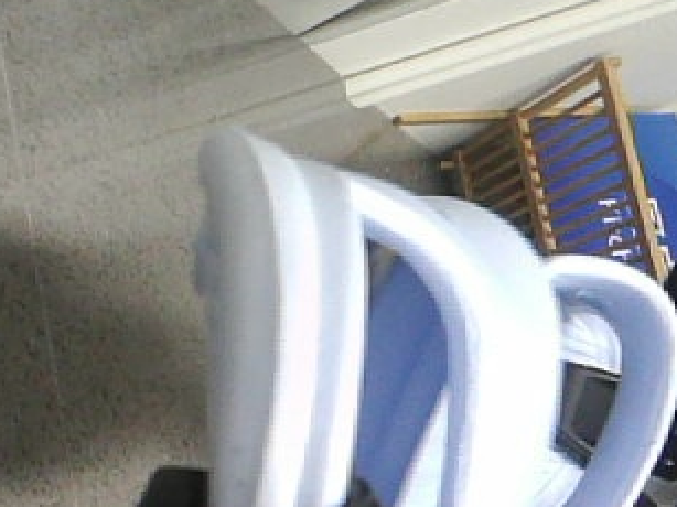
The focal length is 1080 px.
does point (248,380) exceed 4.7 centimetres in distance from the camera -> Yes.
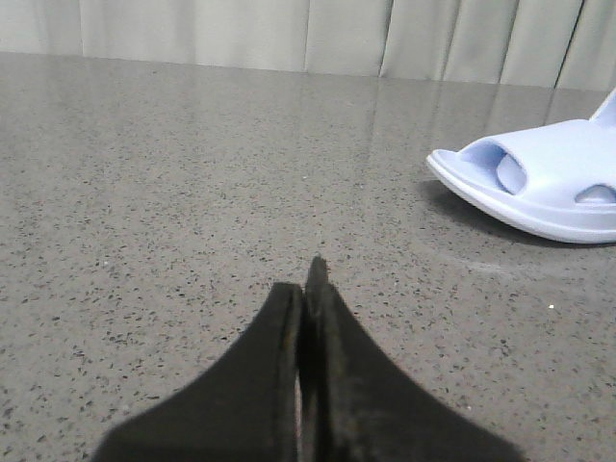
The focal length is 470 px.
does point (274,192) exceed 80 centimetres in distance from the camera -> No.
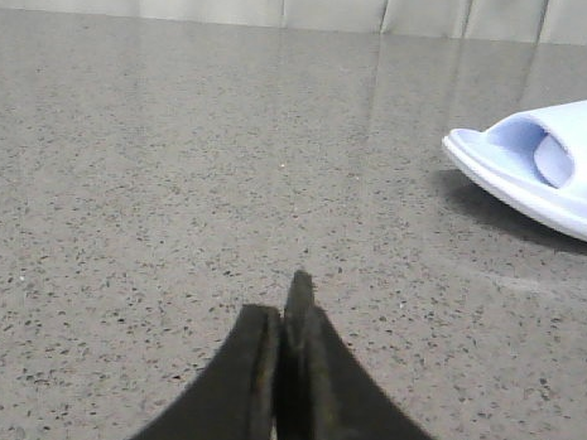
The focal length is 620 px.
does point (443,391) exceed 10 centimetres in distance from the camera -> Yes.
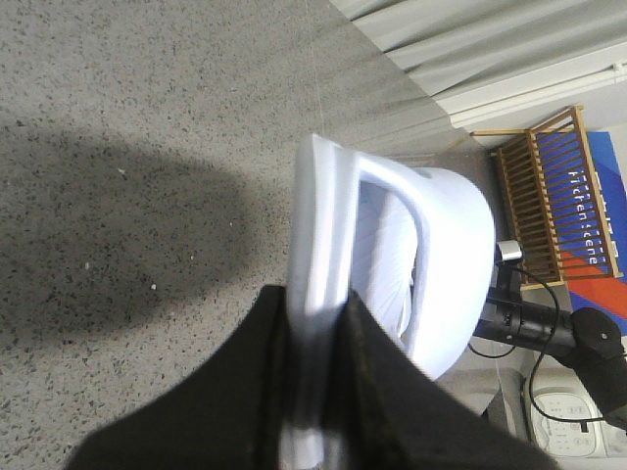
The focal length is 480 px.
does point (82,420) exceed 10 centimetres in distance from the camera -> Yes.
